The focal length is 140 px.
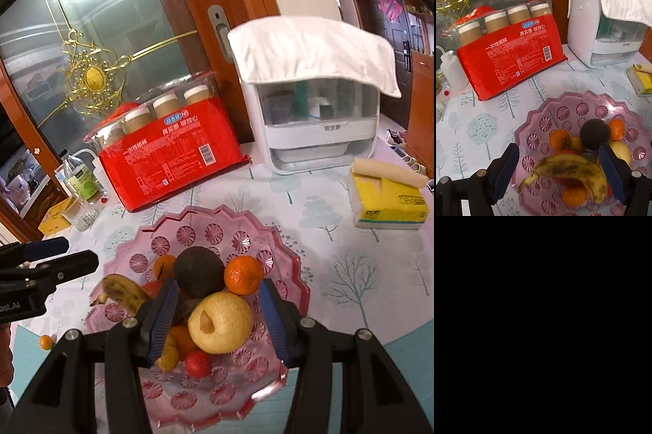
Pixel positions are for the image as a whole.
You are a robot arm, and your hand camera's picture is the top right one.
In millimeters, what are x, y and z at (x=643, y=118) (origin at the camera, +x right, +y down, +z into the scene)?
(277, 29, 314)

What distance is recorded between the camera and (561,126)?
285 mm

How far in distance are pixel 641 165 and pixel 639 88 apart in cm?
24.3

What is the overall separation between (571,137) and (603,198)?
0.14 meters

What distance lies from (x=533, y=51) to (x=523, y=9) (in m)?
0.12

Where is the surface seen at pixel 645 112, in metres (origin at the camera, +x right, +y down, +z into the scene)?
(0.295, 0.011, 0.326)

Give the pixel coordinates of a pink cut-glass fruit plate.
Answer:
[571,113]

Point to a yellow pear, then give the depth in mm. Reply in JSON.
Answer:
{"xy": [621, 151], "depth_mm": 207}

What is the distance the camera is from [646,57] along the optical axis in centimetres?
152.3

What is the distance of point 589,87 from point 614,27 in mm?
194

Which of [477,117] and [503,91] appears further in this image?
[503,91]

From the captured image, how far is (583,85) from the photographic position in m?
0.38

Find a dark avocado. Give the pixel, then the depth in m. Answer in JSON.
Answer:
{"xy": [594, 134], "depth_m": 0.216}

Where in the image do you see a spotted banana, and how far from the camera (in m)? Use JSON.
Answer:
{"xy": [571, 169], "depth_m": 0.166}

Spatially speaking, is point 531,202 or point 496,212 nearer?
point 531,202

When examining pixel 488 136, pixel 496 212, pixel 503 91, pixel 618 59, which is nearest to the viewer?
pixel 496 212

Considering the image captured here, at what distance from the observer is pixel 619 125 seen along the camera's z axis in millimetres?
236

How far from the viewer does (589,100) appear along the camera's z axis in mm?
282

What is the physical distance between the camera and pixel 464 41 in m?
0.25

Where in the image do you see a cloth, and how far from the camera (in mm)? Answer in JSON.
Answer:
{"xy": [622, 0], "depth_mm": 218}

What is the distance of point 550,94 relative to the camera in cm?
36.8

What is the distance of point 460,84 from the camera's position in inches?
14.94
